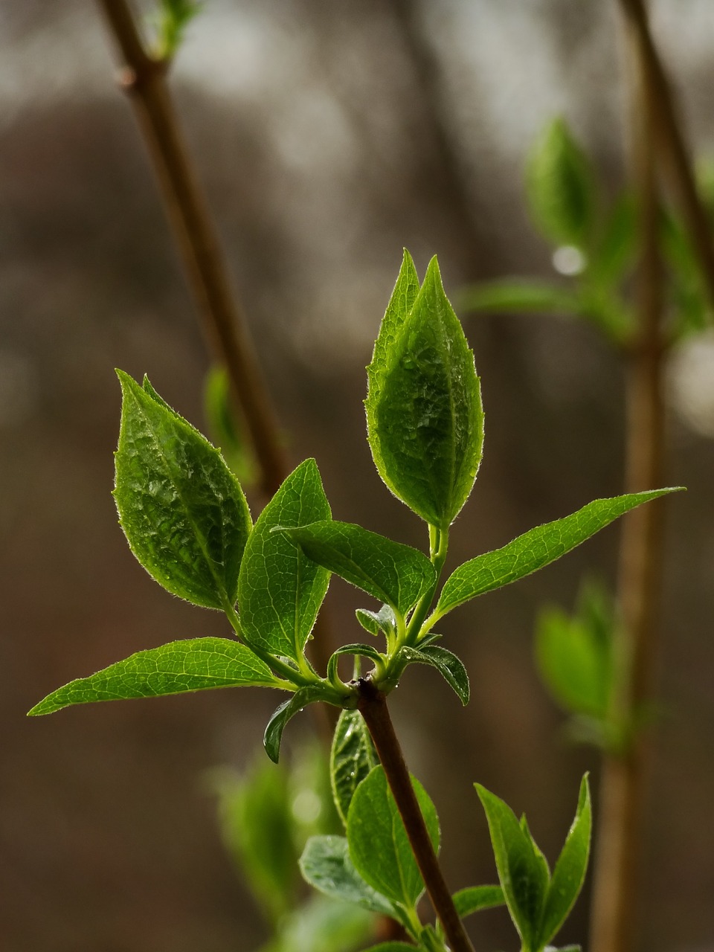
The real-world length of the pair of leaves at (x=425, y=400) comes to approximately 3.1 cm.
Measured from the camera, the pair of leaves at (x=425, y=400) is 16.7 cm away.
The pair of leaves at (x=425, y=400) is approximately 1.3 cm in width.
